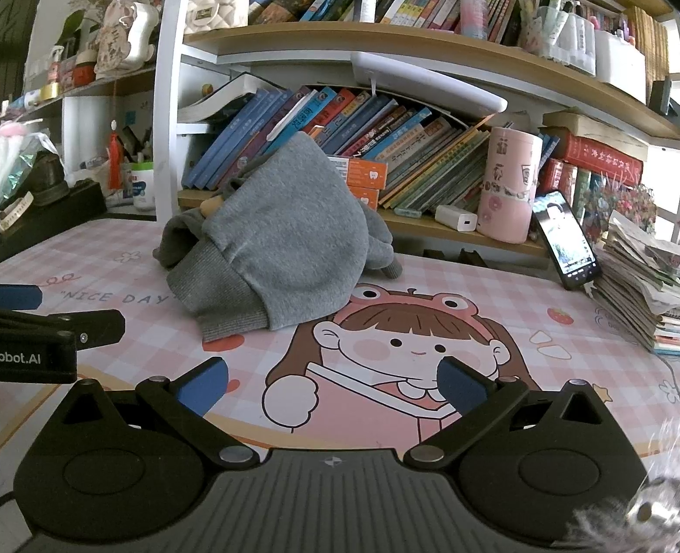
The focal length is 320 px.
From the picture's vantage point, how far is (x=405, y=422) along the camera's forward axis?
179mm

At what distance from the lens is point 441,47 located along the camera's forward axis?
36.9 centimetres

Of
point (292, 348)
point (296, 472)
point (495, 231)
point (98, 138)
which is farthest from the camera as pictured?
point (98, 138)

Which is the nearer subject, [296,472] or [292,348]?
[296,472]

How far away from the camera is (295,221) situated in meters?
0.272

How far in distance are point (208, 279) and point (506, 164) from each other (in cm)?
39.7

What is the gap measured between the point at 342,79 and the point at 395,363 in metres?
0.530

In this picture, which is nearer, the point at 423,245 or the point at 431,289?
the point at 431,289

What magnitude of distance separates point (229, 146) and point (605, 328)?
63.8 cm

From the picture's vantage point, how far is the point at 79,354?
0.186 m

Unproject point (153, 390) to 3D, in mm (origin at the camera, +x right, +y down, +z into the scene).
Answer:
(-50, 31, 74)

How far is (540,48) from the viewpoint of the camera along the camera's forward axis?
311 millimetres

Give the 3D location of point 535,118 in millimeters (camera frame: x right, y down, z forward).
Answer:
(398, -320, 516)

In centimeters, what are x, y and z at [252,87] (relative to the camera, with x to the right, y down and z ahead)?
(-14.5, -31.8, 46.5)

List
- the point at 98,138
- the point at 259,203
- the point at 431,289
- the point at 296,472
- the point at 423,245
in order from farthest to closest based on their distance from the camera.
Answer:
the point at 98,138
the point at 423,245
the point at 431,289
the point at 259,203
the point at 296,472

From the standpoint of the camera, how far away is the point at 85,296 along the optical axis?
261mm

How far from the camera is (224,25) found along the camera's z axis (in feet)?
1.226

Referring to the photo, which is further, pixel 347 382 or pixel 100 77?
pixel 100 77

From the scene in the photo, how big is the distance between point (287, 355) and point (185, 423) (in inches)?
6.58

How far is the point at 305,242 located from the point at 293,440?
0.545 ft

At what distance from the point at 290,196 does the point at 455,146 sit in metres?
0.324

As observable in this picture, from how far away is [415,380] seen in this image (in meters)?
0.215

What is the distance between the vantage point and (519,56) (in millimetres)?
327
